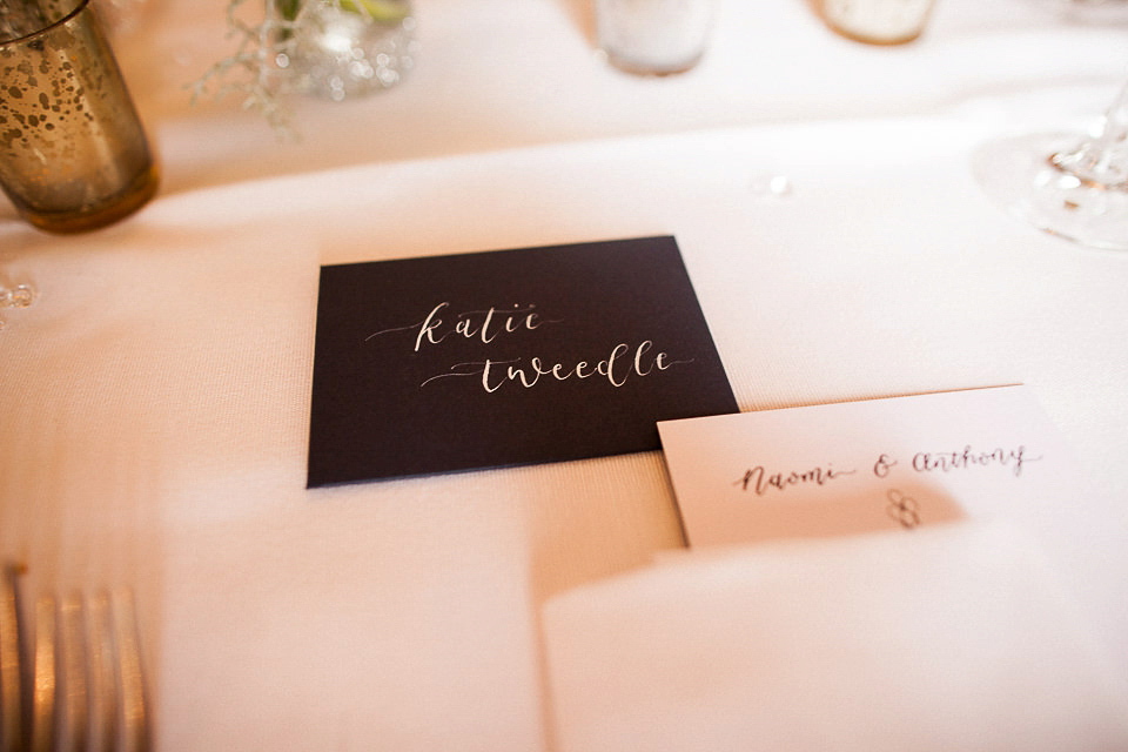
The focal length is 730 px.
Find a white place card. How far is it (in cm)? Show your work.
Location: (866, 464)
Endpoints: (672, 478), (1071, 454)
Size in pixels = √((1071 − 672)² + (478 − 454)²) = 400 px
Actual size ≈ 10.1 cm
Depth = focal length × actual size / size in pixels = 730 × 10.1 / 400 = 18.4 cm
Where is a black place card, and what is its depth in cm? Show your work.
Location: (504, 360)
Endpoints: (314, 384), (709, 335)
Size in pixels = √((709 − 314)² + (384 − 335)²) = 398 px
Actual size ≈ 11.1 cm
Depth = focal length × actual size / size in pixels = 730 × 11.1 / 398 = 20.4 cm
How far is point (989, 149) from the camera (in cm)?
26.6
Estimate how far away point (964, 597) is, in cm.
16.0
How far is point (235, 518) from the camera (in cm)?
17.9
